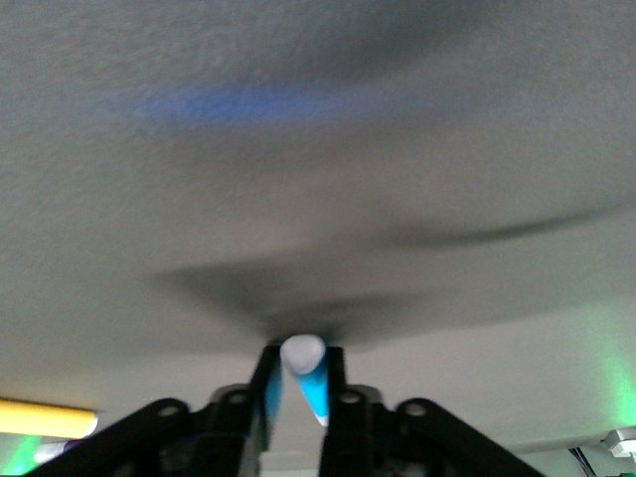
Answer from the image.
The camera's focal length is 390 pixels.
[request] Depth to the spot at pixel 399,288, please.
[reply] 116 mm.
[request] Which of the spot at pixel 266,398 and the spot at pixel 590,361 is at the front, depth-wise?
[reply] The spot at pixel 266,398.
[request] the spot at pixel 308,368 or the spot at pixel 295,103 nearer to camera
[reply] The spot at pixel 295,103.
